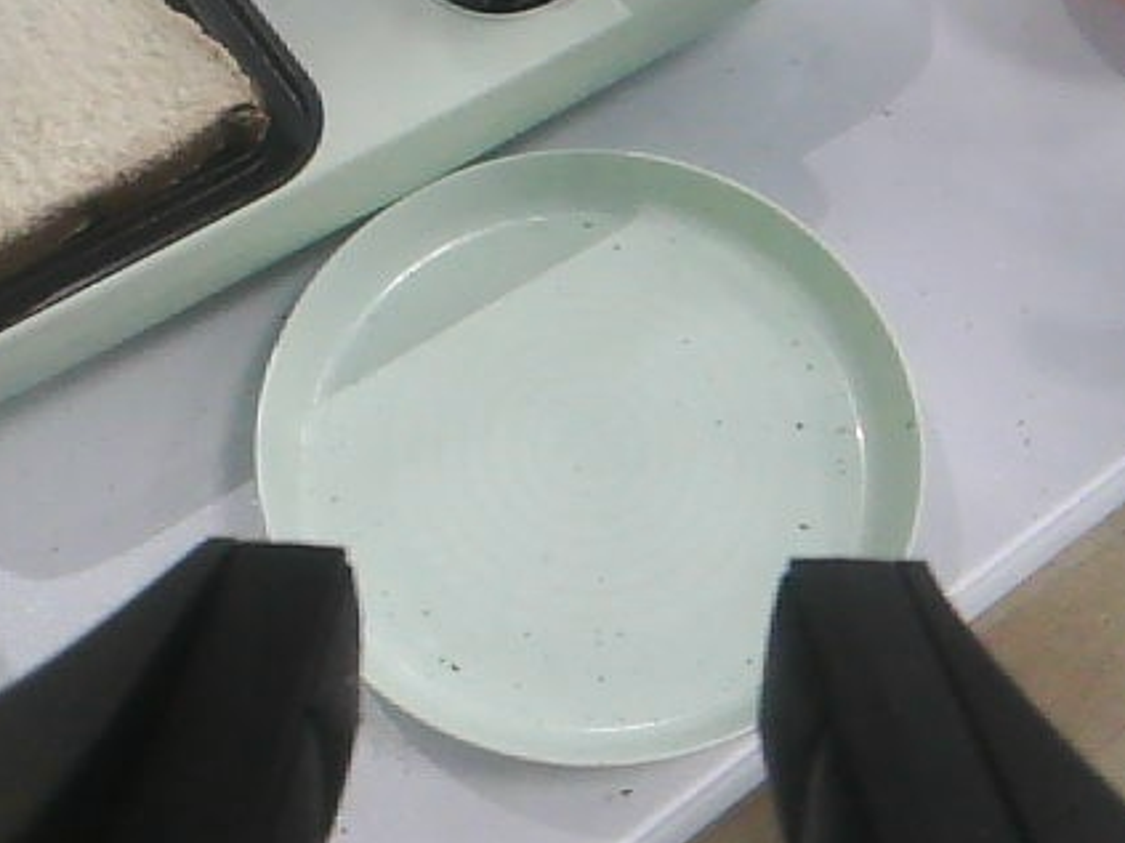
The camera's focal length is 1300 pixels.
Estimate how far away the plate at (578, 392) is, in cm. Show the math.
Physical span ≈ 18.2 cm
Edge pixels: (372, 685), (784, 215)
Span in the image = √((784 - 372)² + (685 - 215)²) = 625 px
Depth = focal length · physical span / span in the image = 1300 · 18.2 / 625 = 37.9 cm
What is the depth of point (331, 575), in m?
0.110
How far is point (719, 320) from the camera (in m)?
0.397
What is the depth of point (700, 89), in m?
0.444
